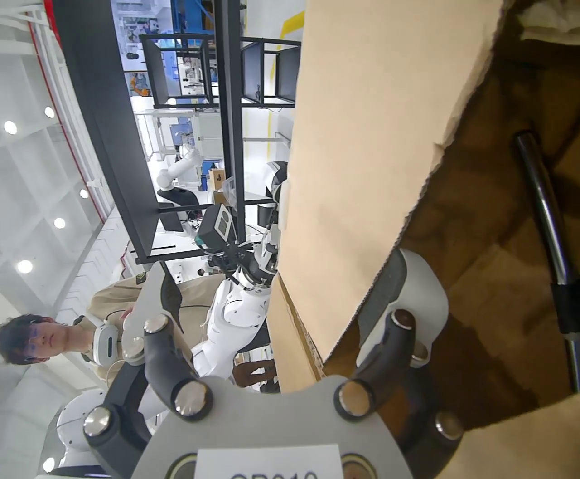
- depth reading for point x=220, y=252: 0.334 metres
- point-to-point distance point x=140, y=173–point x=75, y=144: 4.988 metres
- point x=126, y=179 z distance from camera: 0.595 metres
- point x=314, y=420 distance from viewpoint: 0.053 metres
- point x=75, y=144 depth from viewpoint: 3.926 metres
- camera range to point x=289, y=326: 0.226 metres
